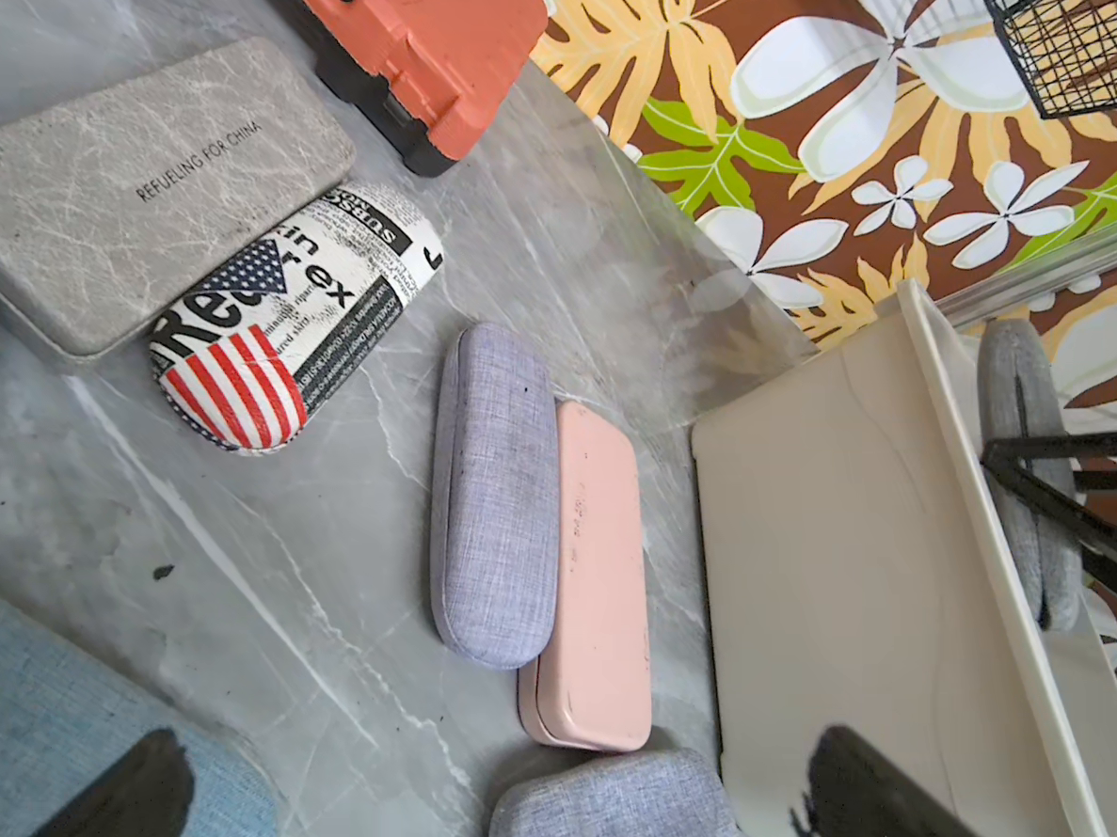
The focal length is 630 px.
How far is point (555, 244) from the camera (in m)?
0.465
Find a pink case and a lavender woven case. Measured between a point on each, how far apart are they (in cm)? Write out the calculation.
Pink case: at (585, 684), depth ≈ 28.7 cm
Lavender woven case: at (497, 409), depth ≈ 30.2 cm
Difference in the image plane ≈ 12.3 cm
Depth difference = 30.2 − 28.7 = 1.5 cm
Total distance = √(difference in the image plane² + depth difference²) = √(12.3² + 1.5²) = 12.4 cm
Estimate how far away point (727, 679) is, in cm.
39.5
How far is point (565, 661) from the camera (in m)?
0.283
